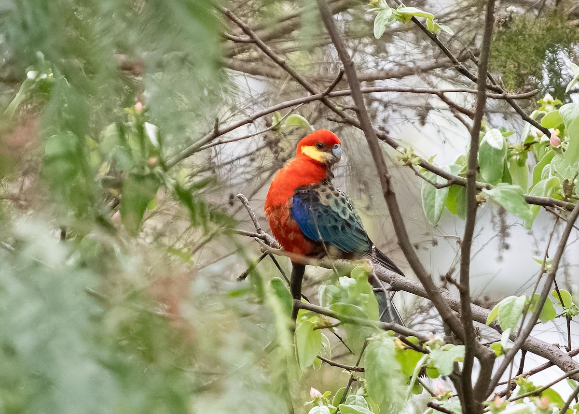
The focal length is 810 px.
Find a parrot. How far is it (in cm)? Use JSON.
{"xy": [319, 216], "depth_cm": 97.4}
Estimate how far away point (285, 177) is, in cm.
98.5
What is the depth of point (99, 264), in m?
0.403
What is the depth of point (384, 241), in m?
1.091
